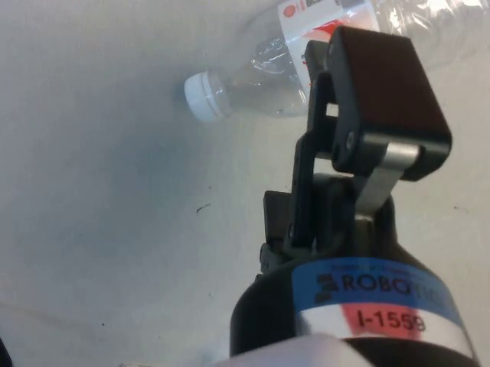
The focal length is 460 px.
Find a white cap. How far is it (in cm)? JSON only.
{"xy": [200, 95], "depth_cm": 29.2}
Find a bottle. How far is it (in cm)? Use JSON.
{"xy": [262, 78], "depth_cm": 27.4}
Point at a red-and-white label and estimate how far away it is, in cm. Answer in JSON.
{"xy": [307, 19], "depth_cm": 25.8}
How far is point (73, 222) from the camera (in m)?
0.42
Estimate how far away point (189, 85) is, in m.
0.30
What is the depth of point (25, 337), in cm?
53.7
